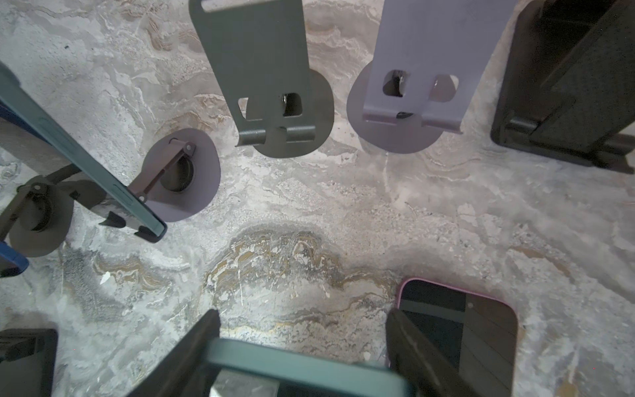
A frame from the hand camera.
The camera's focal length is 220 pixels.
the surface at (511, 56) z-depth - 6.9 inches
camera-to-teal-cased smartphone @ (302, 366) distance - 2.6 inches
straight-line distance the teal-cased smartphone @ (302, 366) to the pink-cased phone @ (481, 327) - 5.8 inches
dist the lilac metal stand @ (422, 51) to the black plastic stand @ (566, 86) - 3.4 inches
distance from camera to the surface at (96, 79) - 10.2 inches
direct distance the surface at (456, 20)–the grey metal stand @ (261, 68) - 4.1 inches
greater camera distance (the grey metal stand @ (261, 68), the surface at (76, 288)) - the surface at (76, 288)
